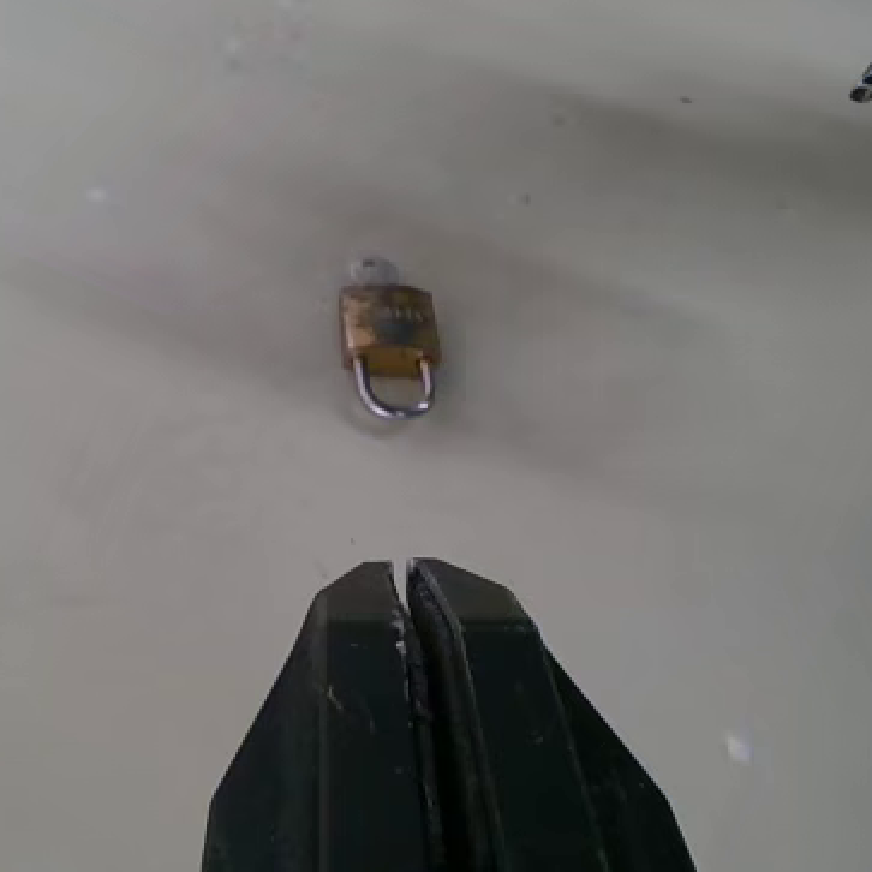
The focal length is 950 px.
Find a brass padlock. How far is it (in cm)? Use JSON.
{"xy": [390, 325], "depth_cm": 22.9}
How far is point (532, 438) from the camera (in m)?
0.220
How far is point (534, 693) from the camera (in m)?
0.071
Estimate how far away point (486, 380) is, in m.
0.230
